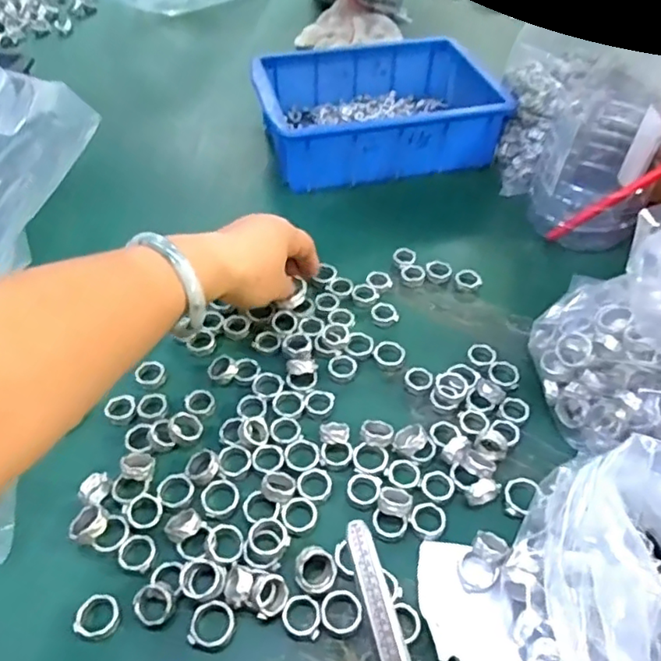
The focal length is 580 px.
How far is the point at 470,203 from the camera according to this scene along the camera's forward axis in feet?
1.908

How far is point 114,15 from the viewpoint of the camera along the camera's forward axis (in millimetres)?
874

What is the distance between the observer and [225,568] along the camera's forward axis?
0.327 meters

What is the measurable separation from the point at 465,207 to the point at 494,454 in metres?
0.285

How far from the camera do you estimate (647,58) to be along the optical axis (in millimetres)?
602

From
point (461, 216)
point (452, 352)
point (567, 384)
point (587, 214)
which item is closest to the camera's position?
point (567, 384)

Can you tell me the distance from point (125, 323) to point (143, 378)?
0.148 m

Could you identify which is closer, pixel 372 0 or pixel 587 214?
pixel 587 214

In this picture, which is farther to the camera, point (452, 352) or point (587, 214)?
point (587, 214)

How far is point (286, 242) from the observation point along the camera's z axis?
416mm

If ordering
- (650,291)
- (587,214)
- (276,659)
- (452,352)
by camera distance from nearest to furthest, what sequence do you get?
1. (276,659)
2. (650,291)
3. (452,352)
4. (587,214)

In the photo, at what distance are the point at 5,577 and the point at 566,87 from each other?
1.969 feet

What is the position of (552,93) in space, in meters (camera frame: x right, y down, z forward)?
(0.213, -0.228, 0.559)

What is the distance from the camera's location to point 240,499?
14.10 inches

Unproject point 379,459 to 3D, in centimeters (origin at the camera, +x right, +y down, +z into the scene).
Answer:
(3.2, 8.4, 37.7)

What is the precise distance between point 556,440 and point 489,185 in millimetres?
299

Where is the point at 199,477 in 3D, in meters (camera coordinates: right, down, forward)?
(-0.082, 0.092, 0.363)

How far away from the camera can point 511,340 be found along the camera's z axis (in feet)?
1.465

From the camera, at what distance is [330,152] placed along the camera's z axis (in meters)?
0.561

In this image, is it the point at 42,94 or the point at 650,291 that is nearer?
the point at 650,291

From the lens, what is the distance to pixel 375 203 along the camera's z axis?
584 millimetres

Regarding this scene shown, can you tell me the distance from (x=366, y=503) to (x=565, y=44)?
0.531 meters

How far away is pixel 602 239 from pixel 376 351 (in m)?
0.248
